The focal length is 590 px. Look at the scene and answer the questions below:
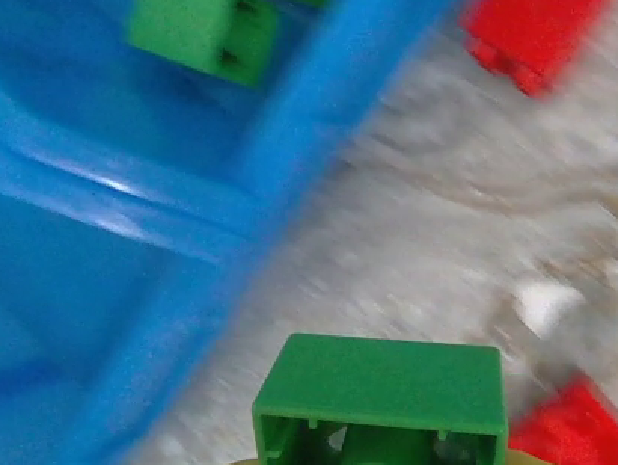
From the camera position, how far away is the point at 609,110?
18.9 centimetres

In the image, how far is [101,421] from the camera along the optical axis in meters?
0.215

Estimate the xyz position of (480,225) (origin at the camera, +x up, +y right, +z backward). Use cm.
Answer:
(0.2, 6.2, -20.9)

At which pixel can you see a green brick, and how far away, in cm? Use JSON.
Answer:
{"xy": [380, 411], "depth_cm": 7.1}

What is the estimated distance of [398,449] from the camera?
7.5 cm

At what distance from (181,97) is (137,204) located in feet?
0.247

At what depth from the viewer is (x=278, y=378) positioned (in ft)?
0.259

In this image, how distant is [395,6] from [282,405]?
0.432 ft

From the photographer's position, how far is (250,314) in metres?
0.253

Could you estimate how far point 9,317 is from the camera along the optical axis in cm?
30.7

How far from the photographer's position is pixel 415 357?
82 millimetres

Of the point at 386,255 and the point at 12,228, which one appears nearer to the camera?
the point at 386,255

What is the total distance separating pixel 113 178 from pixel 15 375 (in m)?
0.166

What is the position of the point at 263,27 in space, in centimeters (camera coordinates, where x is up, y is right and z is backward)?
(7.7, -1.7, -23.0)

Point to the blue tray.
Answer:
(59, 215)

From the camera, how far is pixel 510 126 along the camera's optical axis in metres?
0.203

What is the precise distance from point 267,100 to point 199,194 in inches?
3.10

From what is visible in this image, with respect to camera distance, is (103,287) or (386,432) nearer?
(386,432)

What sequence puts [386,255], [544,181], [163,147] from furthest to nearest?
[386,255] → [544,181] → [163,147]
